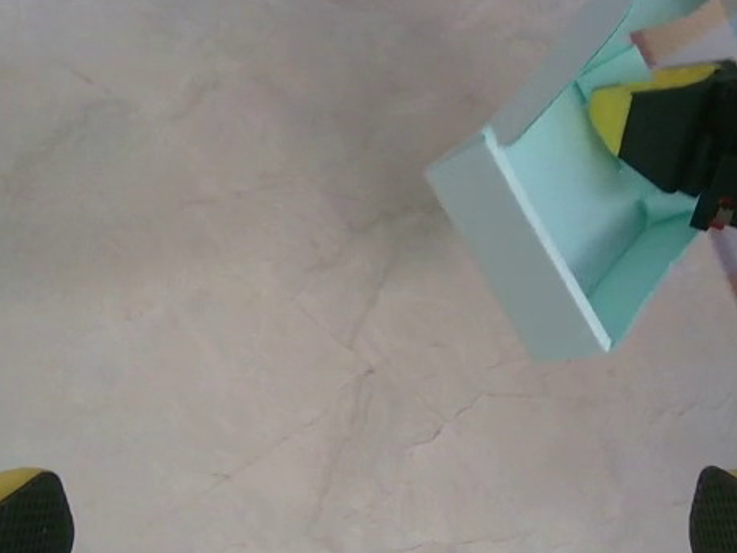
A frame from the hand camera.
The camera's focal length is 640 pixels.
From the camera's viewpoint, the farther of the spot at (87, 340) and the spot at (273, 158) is the spot at (273, 158).
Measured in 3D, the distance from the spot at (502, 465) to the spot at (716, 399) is 29cm.
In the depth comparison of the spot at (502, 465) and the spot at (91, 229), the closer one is the spot at (91, 229).
